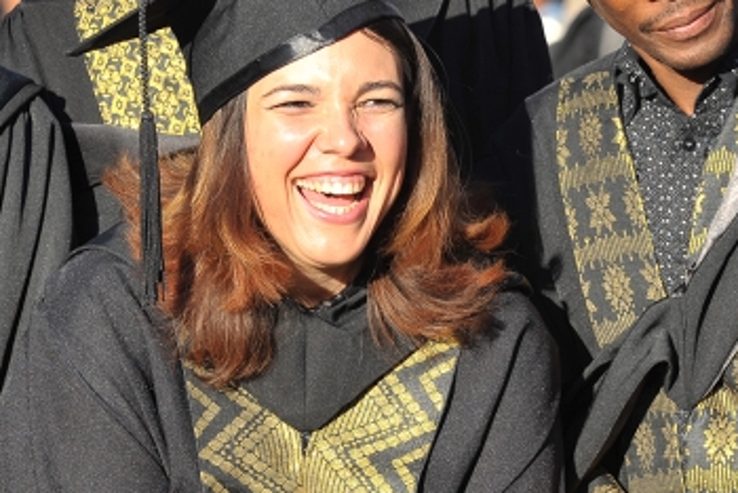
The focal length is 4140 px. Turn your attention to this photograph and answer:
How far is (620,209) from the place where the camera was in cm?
754

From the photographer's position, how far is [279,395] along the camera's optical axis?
6.89 meters

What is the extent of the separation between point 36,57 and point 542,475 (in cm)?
223

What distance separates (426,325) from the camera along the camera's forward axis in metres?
6.97

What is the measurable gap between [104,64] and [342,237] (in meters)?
1.81

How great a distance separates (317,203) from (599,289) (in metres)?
0.79

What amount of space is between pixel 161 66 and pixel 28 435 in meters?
2.08

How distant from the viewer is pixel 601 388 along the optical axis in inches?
286

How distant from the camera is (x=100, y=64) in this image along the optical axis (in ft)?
28.4

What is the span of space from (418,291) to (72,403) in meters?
0.71

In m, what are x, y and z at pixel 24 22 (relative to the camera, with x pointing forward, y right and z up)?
(8.84, -0.73, 0.48)

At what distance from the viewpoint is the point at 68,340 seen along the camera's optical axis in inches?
264

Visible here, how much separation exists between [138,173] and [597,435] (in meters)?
0.92

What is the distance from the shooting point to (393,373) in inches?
276

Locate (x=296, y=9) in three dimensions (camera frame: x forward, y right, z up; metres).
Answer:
(6.92, -0.12, 0.40)

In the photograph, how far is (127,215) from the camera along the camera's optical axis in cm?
707

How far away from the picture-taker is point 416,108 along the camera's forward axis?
7164mm

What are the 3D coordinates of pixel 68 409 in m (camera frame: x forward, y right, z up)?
(6.63, -0.48, -0.26)
